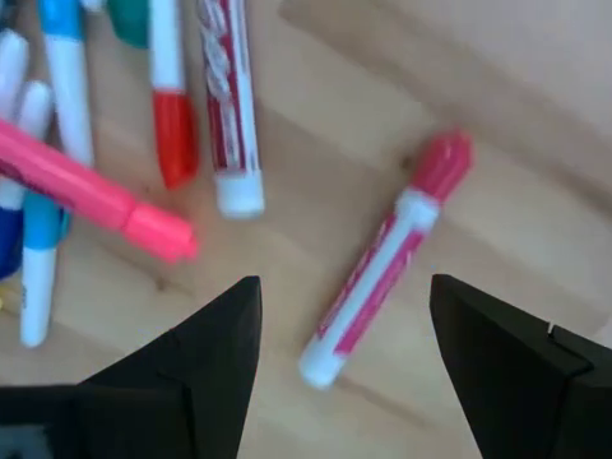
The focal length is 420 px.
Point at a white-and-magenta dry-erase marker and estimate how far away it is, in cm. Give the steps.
Pixel: (223, 26)
Endpoints: (208, 111), (252, 106)
Apparent size = √((252 - 208)² + (111 - 106)²) = 44 px
Physical size ≈ 1.6 cm
Depth = focal length · physical size / apparent size = 420 · 1.6 / 44 = 15.3 cm
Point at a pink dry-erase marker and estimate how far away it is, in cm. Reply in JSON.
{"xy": [441, 171], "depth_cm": 15.6}
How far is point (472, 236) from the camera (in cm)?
17.8
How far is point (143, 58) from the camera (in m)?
0.157
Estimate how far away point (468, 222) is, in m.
0.176
